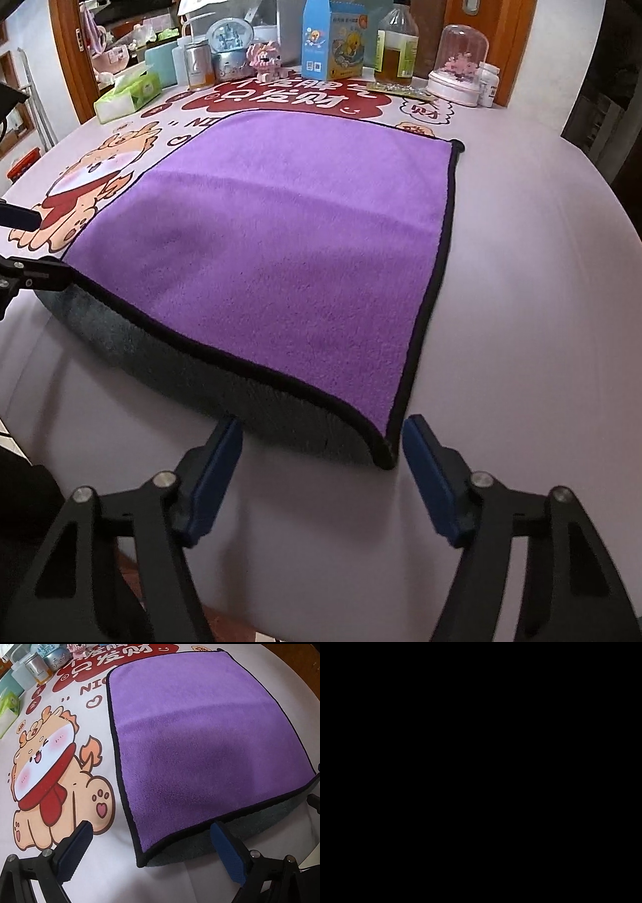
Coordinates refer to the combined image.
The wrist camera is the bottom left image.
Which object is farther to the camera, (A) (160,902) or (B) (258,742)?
(B) (258,742)

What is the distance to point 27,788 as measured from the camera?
0.162 metres

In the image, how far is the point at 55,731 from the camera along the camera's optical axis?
0.628 ft

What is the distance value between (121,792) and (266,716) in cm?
23.6

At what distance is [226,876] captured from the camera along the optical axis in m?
0.116

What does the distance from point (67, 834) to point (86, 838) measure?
74 millimetres

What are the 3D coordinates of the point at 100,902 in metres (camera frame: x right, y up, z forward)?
(-0.067, -0.151, 0.110)

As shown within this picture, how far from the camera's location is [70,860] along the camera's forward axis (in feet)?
0.217

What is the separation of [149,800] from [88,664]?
0.372m

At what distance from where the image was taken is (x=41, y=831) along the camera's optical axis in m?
0.140

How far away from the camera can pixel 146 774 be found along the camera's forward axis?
15.2 cm

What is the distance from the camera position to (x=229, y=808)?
0.443ft

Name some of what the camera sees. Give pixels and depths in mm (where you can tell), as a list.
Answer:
- tissue pack [3,715]
- purple towel [201,738]: 163 mm

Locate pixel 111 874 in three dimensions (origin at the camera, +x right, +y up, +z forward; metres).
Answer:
(-0.050, -0.109, 0.123)

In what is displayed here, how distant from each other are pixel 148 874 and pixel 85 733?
196mm

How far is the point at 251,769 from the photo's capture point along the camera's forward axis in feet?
0.485

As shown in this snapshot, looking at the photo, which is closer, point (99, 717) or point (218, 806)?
point (218, 806)
